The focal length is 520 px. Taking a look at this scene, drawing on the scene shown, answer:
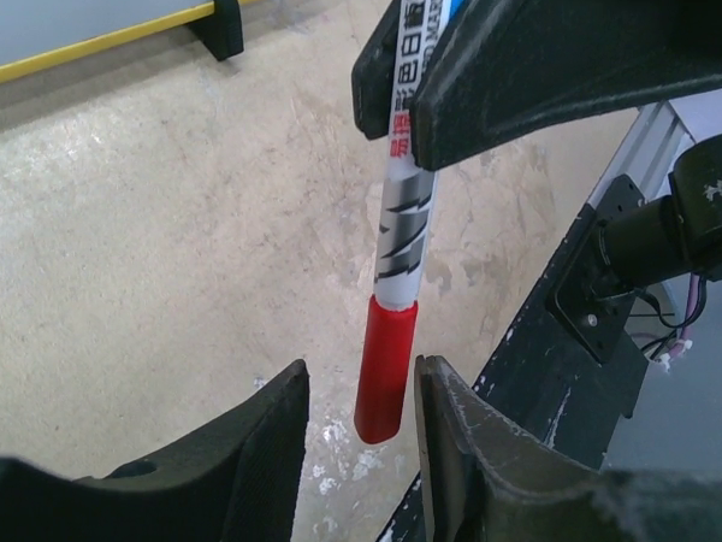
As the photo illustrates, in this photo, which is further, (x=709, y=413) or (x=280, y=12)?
(x=709, y=413)

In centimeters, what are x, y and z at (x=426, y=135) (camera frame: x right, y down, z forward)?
(1.0, -2.1, 8.1)

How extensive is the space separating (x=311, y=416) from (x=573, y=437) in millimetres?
192

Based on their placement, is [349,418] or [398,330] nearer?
[398,330]

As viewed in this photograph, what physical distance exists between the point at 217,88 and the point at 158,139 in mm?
49

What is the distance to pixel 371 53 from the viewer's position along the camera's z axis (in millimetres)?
90

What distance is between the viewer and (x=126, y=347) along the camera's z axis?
226 mm

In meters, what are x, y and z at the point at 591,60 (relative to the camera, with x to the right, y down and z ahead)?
(0.044, -0.040, 0.096)

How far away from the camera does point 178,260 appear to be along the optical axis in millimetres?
250

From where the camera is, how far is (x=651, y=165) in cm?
53.2

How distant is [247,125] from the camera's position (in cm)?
29.3

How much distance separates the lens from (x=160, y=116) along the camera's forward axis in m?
0.27

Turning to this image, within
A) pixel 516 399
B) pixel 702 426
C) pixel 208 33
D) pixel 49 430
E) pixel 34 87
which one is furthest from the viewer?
pixel 702 426

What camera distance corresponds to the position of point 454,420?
0.320 ft

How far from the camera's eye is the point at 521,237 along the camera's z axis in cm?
38.7

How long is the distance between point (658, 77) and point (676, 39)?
14 millimetres

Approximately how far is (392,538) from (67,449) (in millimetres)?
154

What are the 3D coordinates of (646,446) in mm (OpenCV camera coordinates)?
(219, 134, 377)

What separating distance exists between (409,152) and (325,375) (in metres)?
0.20

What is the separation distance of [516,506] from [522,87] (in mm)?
69

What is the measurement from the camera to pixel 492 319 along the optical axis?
1.125 ft

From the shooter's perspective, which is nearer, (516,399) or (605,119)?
(516,399)

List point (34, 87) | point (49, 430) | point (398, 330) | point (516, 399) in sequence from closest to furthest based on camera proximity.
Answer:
point (398, 330), point (49, 430), point (34, 87), point (516, 399)
